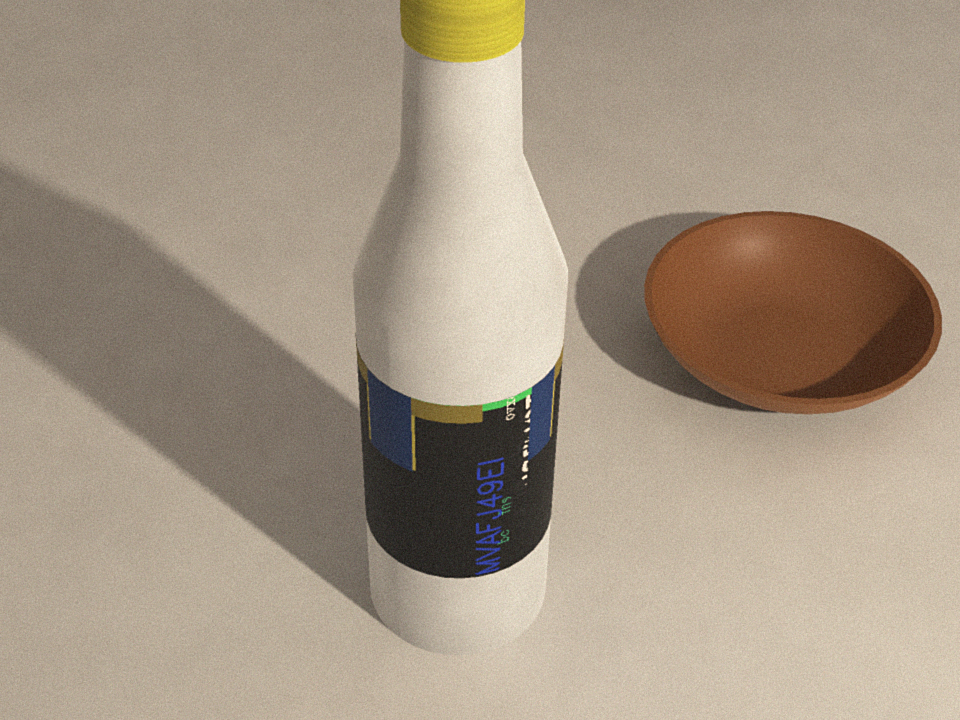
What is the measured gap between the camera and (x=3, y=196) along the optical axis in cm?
66.0

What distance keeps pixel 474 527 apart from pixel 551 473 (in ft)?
0.102

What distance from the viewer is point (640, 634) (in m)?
0.490

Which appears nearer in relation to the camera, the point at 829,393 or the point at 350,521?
the point at 350,521

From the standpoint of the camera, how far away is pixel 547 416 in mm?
428

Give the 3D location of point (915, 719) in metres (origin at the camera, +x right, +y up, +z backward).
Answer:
(0.138, -0.114, -0.468)

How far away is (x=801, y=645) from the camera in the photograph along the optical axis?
488 millimetres

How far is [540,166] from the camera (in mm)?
683

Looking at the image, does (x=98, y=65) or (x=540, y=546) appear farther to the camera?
(x=98, y=65)

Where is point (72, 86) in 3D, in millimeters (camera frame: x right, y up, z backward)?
(-200, 135, -726)

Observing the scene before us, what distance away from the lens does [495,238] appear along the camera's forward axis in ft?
1.245

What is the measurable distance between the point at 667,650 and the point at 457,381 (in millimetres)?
142

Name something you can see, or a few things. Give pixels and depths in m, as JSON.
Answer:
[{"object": "bottle", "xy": [459, 343], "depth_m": 0.389}]

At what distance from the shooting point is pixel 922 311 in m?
0.577

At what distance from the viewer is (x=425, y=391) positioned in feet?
1.321

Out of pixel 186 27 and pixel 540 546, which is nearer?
pixel 540 546

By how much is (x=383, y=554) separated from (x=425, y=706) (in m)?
0.050

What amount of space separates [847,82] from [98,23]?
38.6cm
